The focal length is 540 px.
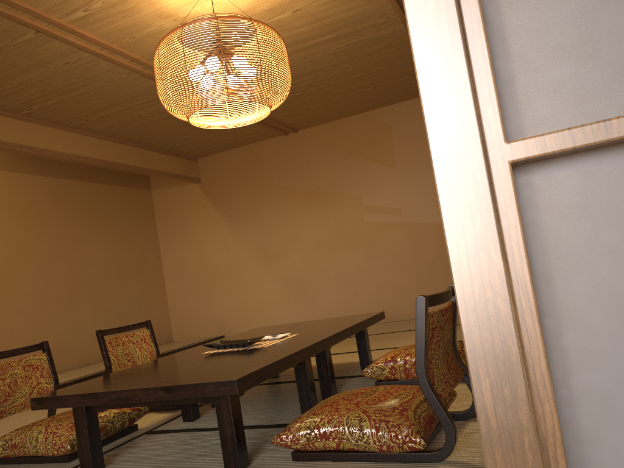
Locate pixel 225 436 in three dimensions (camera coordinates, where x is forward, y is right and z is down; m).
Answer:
(2.00, -0.32, 0.71)

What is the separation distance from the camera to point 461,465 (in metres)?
1.71

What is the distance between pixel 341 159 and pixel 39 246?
11.5 ft

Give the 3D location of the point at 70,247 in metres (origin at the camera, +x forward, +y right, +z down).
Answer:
(6.13, -2.74, 0.03)

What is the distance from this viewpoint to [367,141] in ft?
21.1

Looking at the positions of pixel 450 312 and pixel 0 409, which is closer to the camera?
pixel 450 312

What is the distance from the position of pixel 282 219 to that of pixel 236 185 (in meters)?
0.80

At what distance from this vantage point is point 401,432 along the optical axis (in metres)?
1.79

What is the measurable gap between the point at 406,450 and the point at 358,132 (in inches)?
201

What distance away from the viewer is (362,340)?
141 inches

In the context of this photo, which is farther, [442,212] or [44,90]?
[44,90]

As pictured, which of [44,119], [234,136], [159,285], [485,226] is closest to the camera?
[485,226]

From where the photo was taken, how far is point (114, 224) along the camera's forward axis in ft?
22.4

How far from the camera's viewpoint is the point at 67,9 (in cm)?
328

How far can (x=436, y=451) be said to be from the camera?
1.77m

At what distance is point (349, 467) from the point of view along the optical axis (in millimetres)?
1849

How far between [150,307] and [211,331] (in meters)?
0.87

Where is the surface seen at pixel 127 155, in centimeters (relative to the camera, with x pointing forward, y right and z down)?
(603, -206, -99)

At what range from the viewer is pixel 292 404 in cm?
292

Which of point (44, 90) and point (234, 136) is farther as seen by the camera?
point (234, 136)

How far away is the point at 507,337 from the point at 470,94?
0.11 meters

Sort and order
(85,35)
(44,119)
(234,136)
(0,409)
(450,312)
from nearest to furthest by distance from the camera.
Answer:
(450,312), (0,409), (85,35), (44,119), (234,136)

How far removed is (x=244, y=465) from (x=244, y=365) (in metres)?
0.37
